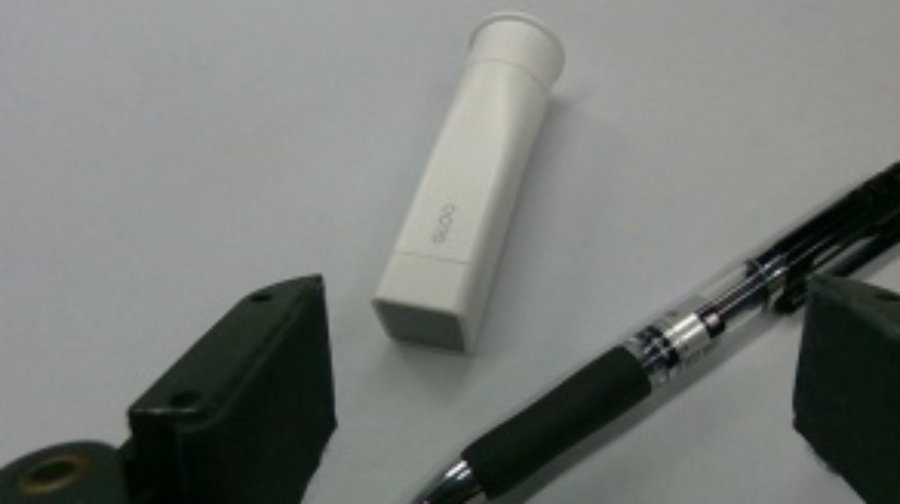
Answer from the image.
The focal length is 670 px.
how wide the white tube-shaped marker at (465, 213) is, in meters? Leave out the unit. 0.022
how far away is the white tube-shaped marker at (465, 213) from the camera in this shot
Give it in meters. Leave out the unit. 0.144
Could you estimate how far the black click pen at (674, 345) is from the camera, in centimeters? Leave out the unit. 13.5
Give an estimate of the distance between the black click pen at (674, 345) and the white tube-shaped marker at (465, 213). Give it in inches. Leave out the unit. 2.0
